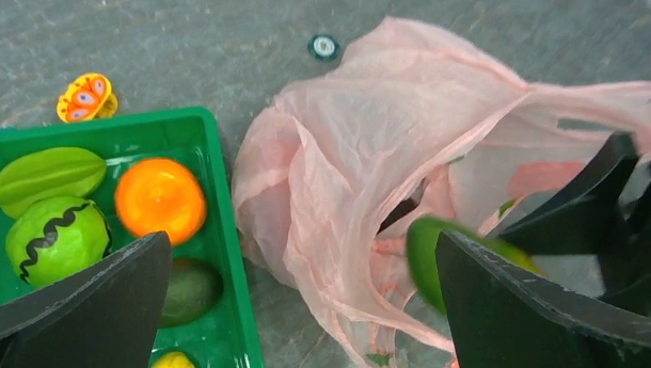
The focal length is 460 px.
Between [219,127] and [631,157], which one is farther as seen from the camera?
[219,127]

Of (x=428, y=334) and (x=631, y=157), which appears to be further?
(x=428, y=334)

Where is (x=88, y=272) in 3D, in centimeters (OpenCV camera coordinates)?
(-5.5, 2.0, 10.4)

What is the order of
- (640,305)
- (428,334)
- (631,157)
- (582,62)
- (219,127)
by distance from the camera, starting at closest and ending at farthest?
(640,305) → (631,157) → (428,334) → (219,127) → (582,62)

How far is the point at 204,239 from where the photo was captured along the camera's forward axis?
1.471 feet

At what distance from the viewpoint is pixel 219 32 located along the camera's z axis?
22.04 inches

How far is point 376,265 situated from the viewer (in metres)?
0.41

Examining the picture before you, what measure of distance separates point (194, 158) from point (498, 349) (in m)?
0.42

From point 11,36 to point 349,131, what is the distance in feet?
1.34

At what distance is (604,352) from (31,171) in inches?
18.05

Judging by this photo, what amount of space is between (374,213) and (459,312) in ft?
0.76

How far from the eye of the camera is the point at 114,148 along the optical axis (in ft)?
1.48

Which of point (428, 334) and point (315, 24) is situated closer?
point (428, 334)

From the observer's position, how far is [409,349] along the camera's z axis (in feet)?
1.51

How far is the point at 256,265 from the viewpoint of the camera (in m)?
0.45

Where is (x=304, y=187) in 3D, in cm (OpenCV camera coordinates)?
(-1.7, 0.3, 36.6)

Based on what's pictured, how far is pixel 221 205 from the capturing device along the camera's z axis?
0.41m

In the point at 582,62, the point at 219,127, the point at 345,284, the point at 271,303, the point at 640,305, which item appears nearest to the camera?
the point at 640,305

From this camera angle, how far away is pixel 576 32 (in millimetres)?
681

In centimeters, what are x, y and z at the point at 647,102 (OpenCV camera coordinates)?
(26.5, -6.7, 38.7)

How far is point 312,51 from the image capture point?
574 mm

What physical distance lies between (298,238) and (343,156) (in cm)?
7.5

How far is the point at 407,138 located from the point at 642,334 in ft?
1.06
